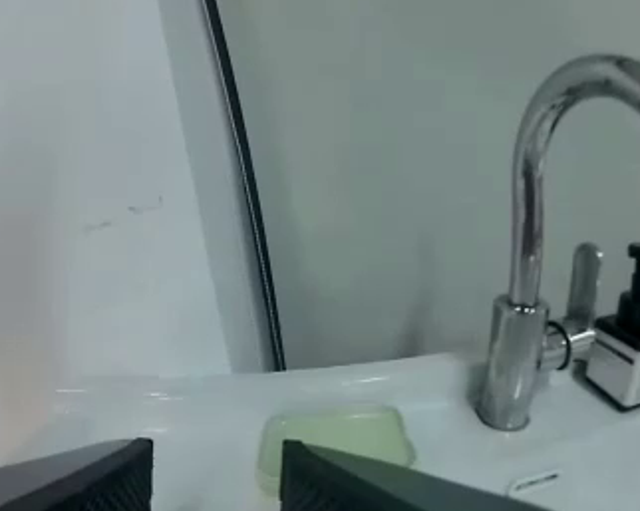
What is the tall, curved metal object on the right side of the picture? A faucet
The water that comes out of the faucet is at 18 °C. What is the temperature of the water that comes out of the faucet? 18 °C
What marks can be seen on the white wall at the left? The wall has a couple of small, dark scuff marks.
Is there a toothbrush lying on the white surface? No, there isn't
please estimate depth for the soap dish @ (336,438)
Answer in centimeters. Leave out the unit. 23.5
